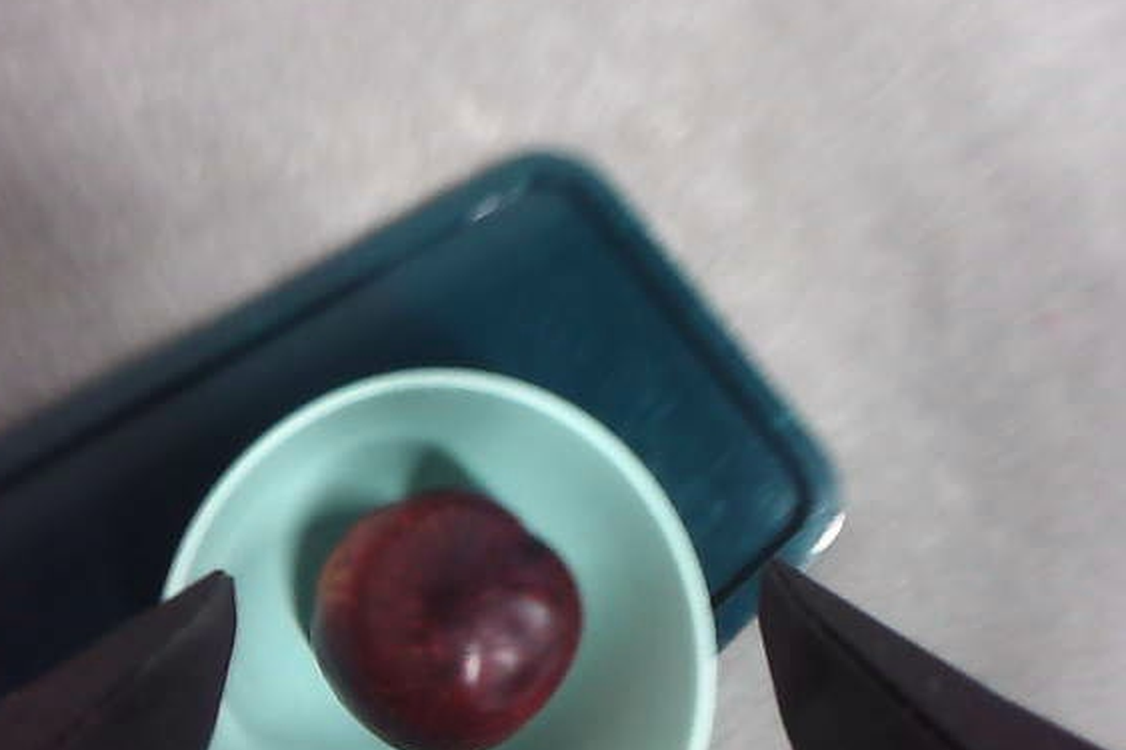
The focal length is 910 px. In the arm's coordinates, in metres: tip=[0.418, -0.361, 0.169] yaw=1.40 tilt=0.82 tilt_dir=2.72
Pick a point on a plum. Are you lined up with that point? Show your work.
Plum: at (491, 579)
Spot straight below the gripper: (411, 662)
Gap right in the image ≈ 0.016 m
Gap up in the image ≈ 0.017 m
Image right, in the arm's axes = (cos(yaw), sin(yaw)) = (cos(1.40), sin(1.40)) = (0.170, 0.985)
Image up, in the arm's axes = (-sin(yaw), cos(yaw)) = (-0.985, 0.170)
Move = gap right × image right + gap up × image up = 0.016 × (0.170, 0.985) + 0.017 × (-0.985, 0.170) = (-0.014, 0.019) m
New position = tip + move = (0.418, -0.361) + (-0.014, 0.019) = (0.404, -0.342) m
Length of the move = √((-0.014)² + 0.019²) = 0.024 m
Lined up (within 0.02 m)? 0.024 ≥ 0.02, so no
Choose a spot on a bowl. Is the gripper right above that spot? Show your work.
Bowl: at (631, 545)
Spot straight below the gripper: (411, 662)
Gap right in the image ≈ 0.056 m
Gap up in the image ≈ 0.030 m
Image right, in the arm's axes = (cos(yaw), sin(yaw)) = (cos(1.40), sin(1.40)) = (0.170, 0.985)
Image up, in the arm's axes = (-sin(yaw), cos(yaw)) = (-0.985, 0.170)
Move = gap right × image right + gap up × image up = 0.056 × (0.170, 0.985) + 0.030 × (-0.985, 0.170) = (-0.020, 0.060) m
New position = tip + move = (0.418, -0.361) + (-0.020, 0.060) = (0.398, -0.301) m
Length of the move = √((-0.020)² + 0.060²) = 0.063 m
Lined up (within 0.02 m)? 0.063 ≥ 0.02, so no
